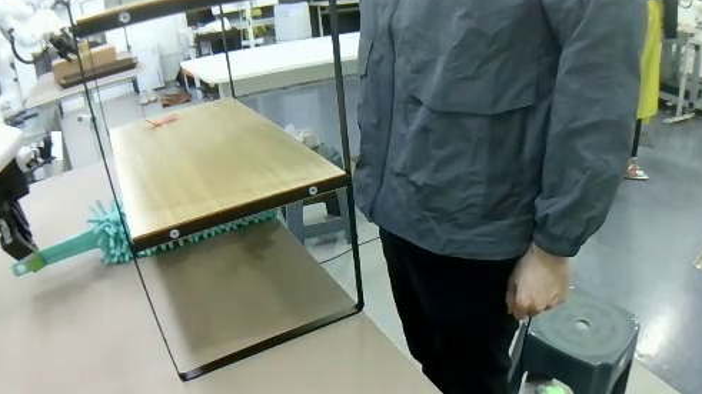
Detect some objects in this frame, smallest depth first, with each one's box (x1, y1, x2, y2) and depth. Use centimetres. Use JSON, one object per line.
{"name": "white table", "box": [182, 33, 359, 96], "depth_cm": 178.9}
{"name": "white table", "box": [24, 63, 146, 108], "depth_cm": 202.6}
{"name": "cardboard box", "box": [56, 54, 137, 89], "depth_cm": 210.8}
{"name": "cardboard box", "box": [51, 44, 117, 81], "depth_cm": 217.6}
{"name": "dark grey plastic stool", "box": [282, 188, 349, 243], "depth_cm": 248.5}

